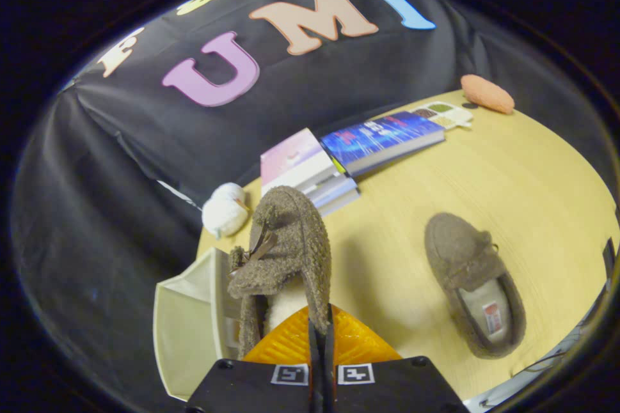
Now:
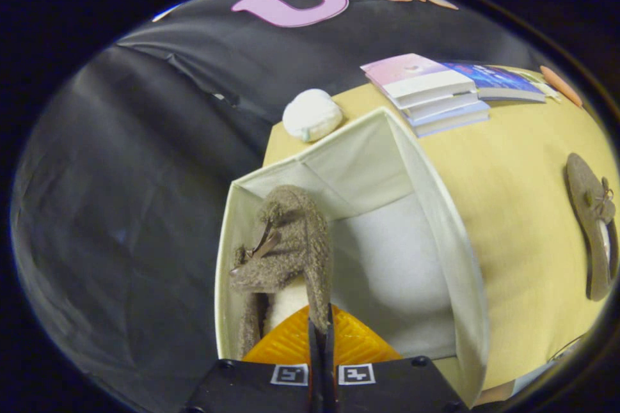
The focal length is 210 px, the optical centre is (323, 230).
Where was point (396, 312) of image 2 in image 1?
hidden
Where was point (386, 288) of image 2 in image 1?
hidden
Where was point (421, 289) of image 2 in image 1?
hidden
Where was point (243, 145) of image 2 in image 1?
[183, 231]
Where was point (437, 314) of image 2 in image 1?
hidden
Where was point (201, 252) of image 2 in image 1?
hidden
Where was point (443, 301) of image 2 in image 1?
hidden
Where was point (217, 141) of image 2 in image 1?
[161, 227]
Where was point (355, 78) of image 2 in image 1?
hidden
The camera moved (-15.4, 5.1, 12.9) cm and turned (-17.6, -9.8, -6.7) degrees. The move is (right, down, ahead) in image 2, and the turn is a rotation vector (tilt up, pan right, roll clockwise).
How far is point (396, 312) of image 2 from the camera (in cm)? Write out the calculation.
Same point in image 1: hidden, so can't triangulate
Depth ≈ 23.7 cm
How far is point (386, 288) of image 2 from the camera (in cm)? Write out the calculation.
Same point in image 1: hidden, so can't triangulate
Depth ≈ 25.7 cm
